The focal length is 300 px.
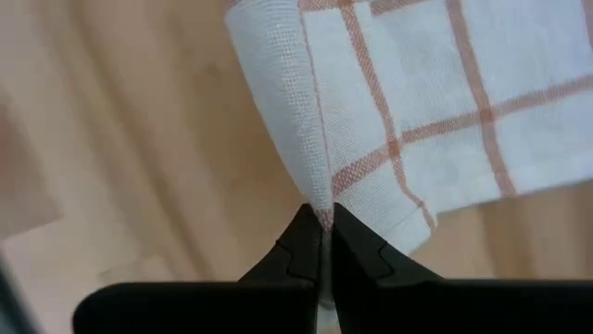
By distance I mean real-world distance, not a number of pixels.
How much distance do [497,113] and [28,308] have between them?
0.292 m

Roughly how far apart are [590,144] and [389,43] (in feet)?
0.393

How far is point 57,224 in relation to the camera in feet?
0.558

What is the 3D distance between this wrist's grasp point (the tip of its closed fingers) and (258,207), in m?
0.065

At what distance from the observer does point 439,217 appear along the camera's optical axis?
0.542 feet

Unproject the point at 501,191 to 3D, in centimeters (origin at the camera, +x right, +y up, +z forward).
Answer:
(11.2, -1.3, 16.1)

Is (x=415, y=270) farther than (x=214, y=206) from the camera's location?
No

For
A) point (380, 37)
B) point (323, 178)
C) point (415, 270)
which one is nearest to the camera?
point (415, 270)

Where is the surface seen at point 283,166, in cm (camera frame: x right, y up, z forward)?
(-0.6, 0.1, 16.2)

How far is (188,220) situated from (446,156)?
0.476 feet

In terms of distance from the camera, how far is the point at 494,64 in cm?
15.1

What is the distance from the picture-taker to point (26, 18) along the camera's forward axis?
14.9 centimetres

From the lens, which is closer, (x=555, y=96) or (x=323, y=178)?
(x=323, y=178)

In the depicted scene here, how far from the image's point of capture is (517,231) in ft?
0.544

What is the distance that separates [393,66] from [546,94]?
0.081 metres

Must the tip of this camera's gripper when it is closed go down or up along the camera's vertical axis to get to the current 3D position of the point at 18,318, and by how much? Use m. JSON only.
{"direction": "down", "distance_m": 0.073}

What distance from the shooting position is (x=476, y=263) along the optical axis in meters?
0.170

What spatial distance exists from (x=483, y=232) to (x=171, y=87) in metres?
0.187

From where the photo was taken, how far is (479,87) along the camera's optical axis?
0.500 feet

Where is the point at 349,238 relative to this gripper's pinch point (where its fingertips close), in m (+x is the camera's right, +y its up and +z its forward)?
(0.003, 0.000, -0.033)

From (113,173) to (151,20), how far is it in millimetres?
83

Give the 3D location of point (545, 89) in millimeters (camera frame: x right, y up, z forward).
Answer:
(129, 40, 152)

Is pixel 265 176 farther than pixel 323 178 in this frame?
Yes

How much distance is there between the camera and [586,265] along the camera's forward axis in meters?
0.168

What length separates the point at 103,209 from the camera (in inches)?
6.61

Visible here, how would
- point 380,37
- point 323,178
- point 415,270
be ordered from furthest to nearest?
point 380,37
point 323,178
point 415,270

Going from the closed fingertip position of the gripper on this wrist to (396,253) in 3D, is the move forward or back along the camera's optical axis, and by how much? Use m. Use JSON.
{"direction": "back", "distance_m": 0.041}
